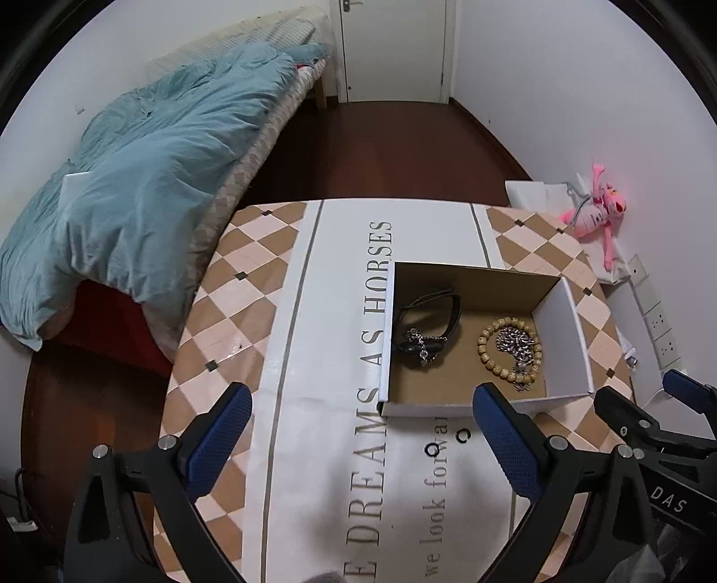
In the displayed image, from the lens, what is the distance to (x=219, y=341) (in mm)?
278

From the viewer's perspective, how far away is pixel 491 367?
0.801 ft

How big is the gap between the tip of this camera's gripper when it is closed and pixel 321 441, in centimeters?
13.1

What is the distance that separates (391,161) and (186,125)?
1.118 meters

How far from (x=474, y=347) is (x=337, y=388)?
143mm

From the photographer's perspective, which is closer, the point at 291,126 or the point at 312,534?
the point at 312,534

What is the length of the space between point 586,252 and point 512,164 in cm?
80.6

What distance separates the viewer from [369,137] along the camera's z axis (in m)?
1.454

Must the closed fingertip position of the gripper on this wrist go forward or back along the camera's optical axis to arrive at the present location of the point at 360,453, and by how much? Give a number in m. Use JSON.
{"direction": "forward", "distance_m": 0.086}

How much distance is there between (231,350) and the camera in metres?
0.273

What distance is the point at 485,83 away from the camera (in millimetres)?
1182

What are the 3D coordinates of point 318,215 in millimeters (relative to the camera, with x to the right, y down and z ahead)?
(-58, -127, 377)

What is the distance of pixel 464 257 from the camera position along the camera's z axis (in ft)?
1.070

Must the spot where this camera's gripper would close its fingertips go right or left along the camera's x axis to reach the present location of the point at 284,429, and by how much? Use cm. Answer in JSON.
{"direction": "left", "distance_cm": 6.9}

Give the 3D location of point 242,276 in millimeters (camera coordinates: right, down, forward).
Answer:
(-149, -37, 326)

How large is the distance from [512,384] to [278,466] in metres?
0.237

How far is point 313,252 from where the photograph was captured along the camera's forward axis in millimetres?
339

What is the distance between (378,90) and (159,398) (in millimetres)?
2463

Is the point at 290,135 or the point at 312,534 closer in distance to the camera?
the point at 312,534

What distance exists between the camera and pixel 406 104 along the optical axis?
182.1 cm

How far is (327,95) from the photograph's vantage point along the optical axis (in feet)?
5.844

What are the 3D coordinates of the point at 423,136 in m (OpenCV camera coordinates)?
(0.401, -1.056, 1.457)

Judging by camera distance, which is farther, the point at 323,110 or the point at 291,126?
the point at 323,110

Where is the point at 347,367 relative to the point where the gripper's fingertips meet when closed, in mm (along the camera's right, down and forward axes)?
(-11, 26, 129)

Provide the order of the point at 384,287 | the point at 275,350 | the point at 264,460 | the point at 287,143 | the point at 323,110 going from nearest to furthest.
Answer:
1. the point at 264,460
2. the point at 275,350
3. the point at 384,287
4. the point at 287,143
5. the point at 323,110

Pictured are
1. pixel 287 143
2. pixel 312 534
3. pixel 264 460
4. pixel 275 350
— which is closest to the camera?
pixel 312 534

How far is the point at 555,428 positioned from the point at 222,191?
62.6 cm
